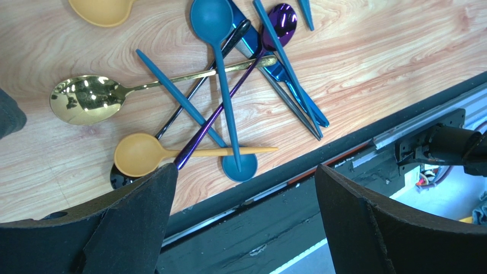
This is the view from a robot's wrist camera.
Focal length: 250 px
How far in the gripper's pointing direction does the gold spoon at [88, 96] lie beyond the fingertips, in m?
0.066 metres

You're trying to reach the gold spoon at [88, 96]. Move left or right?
Left

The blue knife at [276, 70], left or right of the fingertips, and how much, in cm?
Right by 3.3 centimetres

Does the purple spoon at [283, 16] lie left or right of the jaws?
Right

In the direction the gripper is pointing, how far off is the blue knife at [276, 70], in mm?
161 millimetres

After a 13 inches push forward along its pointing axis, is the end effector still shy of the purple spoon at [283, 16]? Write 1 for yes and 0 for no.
0

